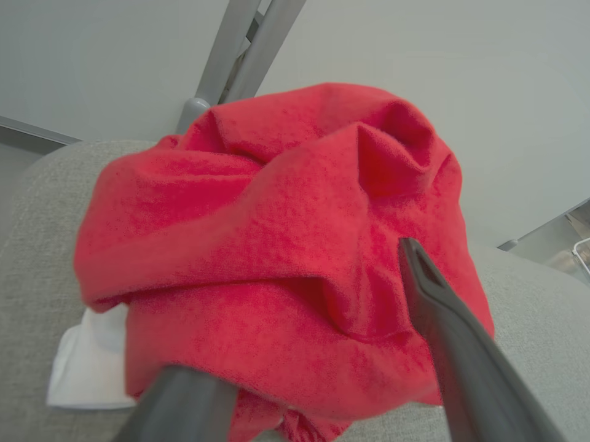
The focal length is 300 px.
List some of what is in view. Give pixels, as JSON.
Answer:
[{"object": "bright red soft fabric clothing", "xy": [278, 245]}]

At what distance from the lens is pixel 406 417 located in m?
0.174

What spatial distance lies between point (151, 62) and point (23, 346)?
44.2 centimetres

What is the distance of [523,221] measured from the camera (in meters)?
0.798

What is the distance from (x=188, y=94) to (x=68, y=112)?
0.191 m

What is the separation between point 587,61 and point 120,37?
750 millimetres

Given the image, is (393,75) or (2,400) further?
(393,75)

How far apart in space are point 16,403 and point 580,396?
0.498 m

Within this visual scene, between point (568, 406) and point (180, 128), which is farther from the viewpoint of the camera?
point (180, 128)

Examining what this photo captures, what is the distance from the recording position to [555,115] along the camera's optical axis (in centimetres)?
54.9

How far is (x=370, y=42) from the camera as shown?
46.2cm

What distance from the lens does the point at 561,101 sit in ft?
1.734

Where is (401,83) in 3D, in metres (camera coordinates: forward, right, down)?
(0.509, 0.183, -0.236)

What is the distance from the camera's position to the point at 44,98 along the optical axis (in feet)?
1.614

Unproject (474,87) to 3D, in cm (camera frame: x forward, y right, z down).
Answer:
(51.4, 32.0, -24.1)

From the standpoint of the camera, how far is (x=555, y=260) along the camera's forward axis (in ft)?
6.147

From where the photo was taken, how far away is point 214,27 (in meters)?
0.439

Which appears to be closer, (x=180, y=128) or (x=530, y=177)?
(x=180, y=128)
